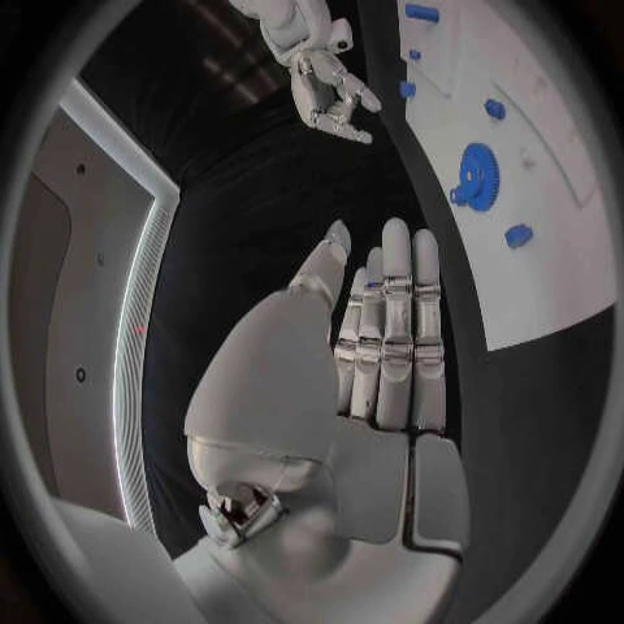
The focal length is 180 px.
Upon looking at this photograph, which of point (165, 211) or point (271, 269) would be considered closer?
point (271, 269)

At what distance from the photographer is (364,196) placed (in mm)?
653

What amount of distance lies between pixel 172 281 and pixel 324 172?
41.71 inches

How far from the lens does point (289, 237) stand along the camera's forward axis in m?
0.73

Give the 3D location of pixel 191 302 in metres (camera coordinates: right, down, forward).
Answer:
(-0.672, -0.048, 0.816)

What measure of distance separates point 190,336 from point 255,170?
0.86 meters

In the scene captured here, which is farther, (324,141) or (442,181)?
(324,141)

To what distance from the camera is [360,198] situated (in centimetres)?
66.0

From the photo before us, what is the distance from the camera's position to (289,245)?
0.72 meters

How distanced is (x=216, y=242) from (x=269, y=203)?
1.159 ft

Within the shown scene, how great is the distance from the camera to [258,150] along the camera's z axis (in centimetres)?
97.6

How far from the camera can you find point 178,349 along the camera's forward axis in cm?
76.7

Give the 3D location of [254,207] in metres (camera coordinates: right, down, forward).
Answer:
(-0.330, -0.452, 0.845)

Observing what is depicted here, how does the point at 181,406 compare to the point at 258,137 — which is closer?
the point at 181,406

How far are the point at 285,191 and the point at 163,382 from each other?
106.5 cm

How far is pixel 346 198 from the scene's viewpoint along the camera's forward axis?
26.92 inches

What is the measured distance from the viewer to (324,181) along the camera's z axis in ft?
2.44
